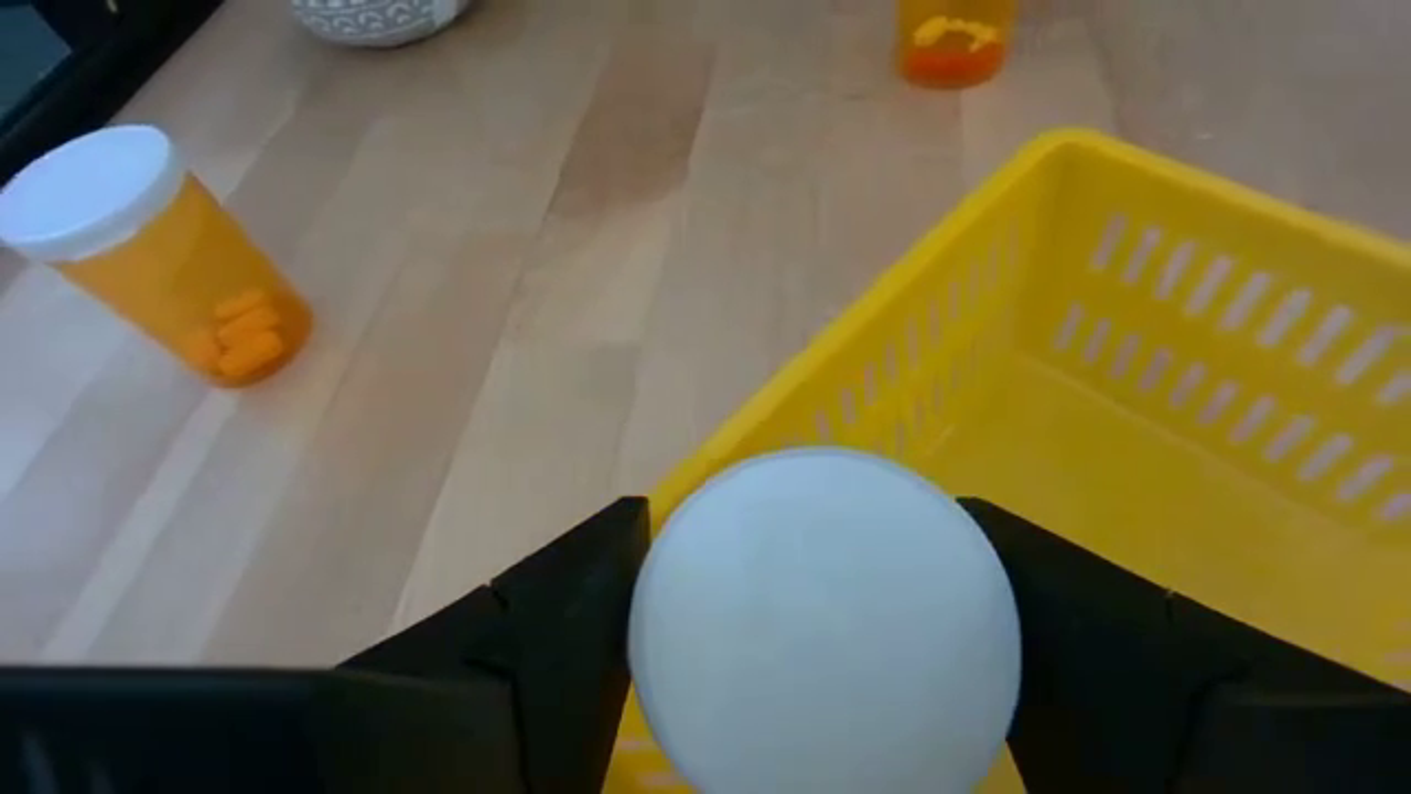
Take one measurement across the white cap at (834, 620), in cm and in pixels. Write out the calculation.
Actual span ≈ 4.3 cm
Endpoints: (629, 620), (1019, 620)
Apparent span = 1019 - 629 = 390 px
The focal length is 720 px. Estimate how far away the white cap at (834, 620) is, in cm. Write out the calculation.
Depth = focal length * actual span / apparent span = 720 * 4.3 / 390 = 7.9 cm
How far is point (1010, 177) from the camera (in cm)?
14.3
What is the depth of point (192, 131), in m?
0.307
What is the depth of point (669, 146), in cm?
25.3
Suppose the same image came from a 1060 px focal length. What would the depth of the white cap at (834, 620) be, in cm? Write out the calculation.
Depth = focal length * actual span / apparent span = 1060 * 4.3 / 390 = 11.7 cm
